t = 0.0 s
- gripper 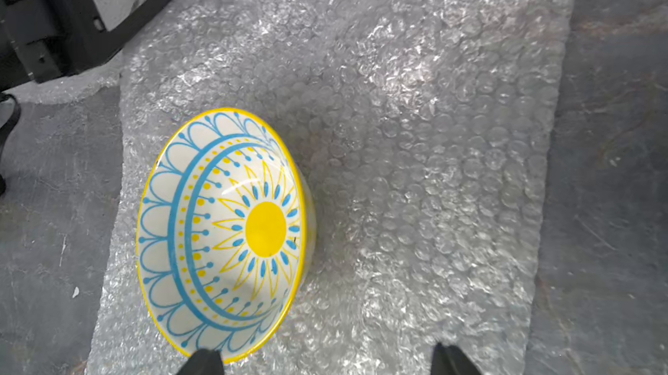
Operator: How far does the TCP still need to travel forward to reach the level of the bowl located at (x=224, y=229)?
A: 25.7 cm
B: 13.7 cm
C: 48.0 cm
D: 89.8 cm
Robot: B
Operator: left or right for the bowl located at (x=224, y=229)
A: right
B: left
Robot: B
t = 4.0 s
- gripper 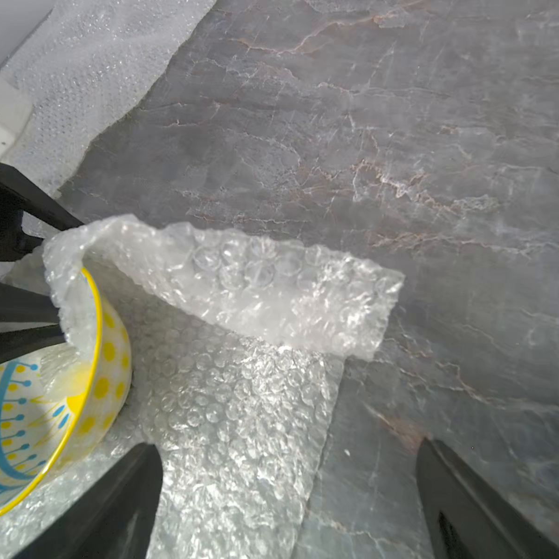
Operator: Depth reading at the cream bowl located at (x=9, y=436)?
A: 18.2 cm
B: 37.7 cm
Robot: A
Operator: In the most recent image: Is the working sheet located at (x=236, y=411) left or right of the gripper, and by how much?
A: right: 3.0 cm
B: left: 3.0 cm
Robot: B
